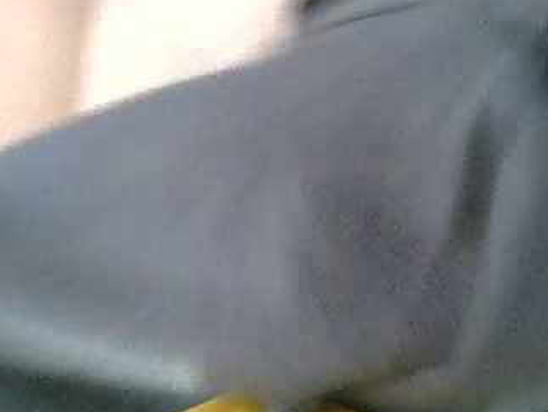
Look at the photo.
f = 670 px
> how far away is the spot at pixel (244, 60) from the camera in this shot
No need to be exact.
43cm
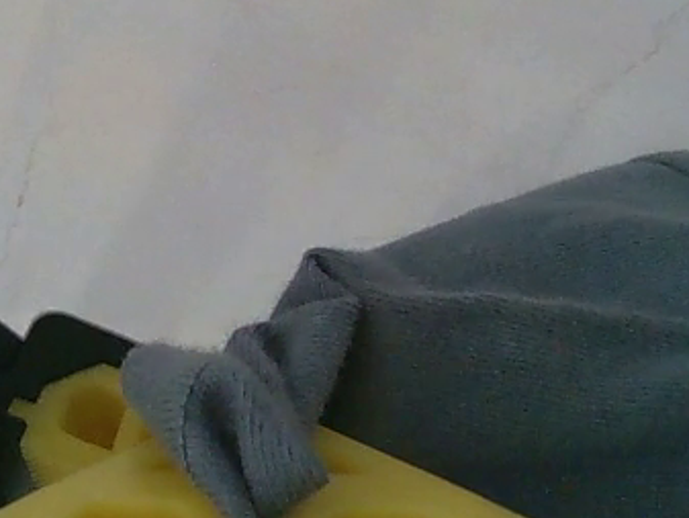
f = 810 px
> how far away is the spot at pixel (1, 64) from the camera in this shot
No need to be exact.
53cm
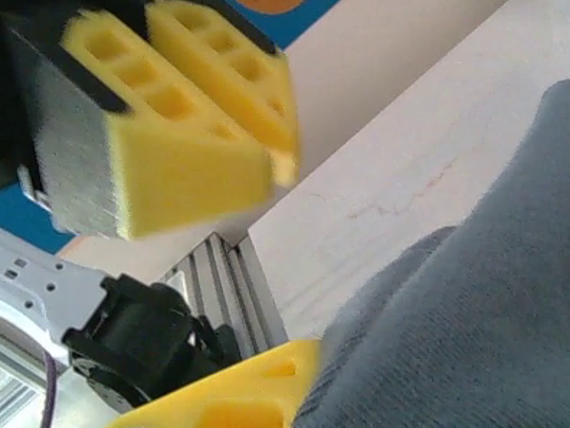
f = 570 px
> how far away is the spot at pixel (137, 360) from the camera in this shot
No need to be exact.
42cm
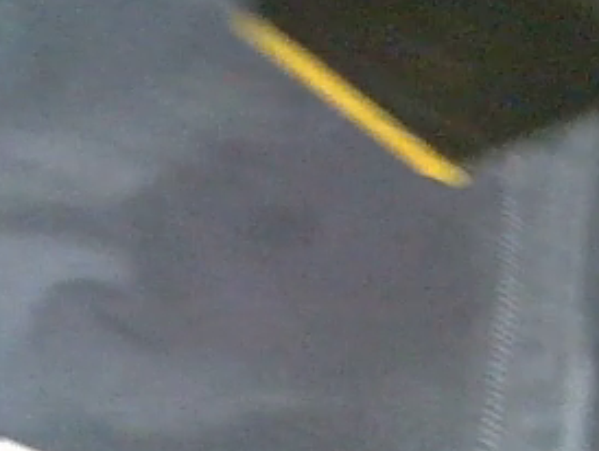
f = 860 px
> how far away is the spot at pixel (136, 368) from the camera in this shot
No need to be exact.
20cm
